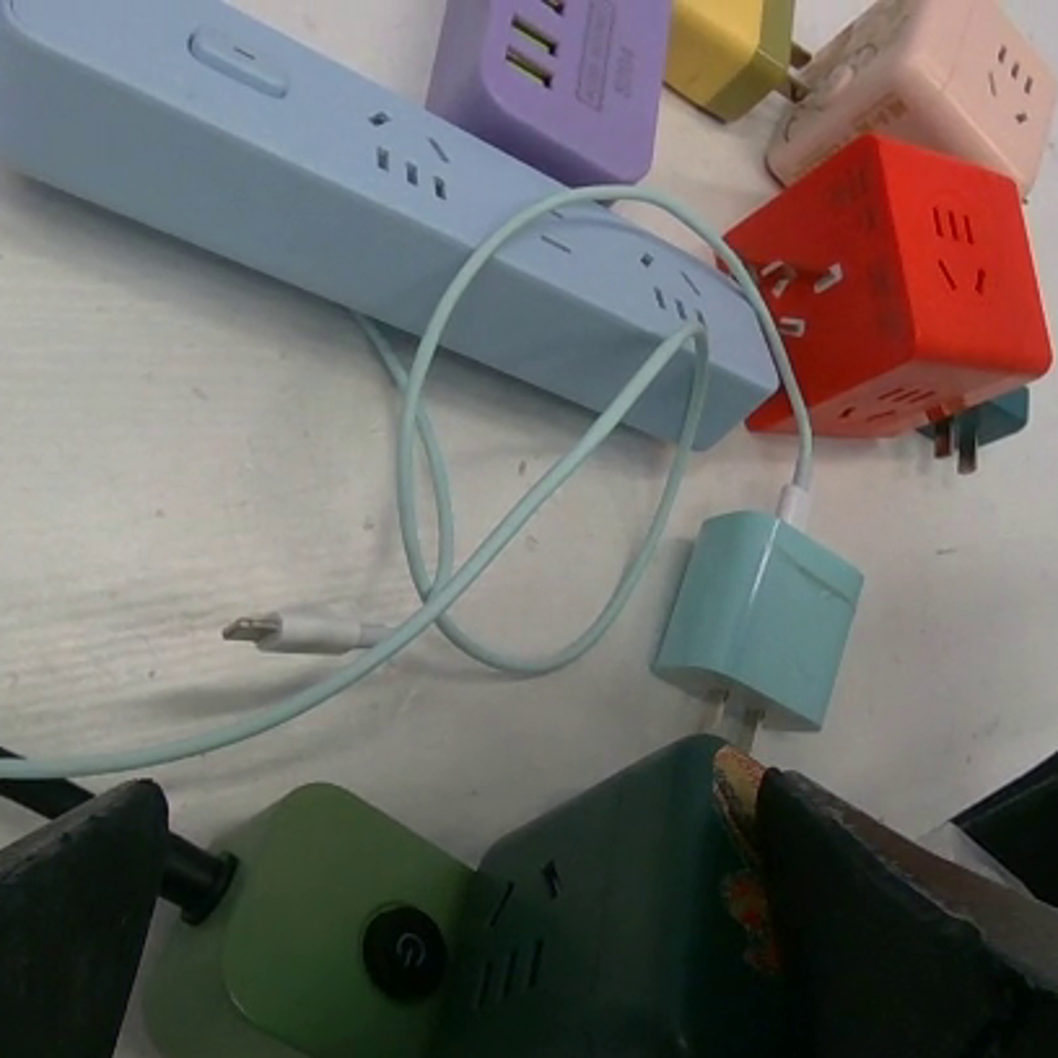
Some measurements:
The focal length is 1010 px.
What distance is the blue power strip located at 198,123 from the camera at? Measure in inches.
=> 6.8
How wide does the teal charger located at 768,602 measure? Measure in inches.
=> 1.7
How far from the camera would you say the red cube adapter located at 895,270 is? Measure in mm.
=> 242
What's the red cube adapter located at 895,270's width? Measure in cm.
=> 7.1
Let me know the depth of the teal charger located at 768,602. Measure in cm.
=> 23.9
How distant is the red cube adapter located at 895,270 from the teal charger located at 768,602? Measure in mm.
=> 86
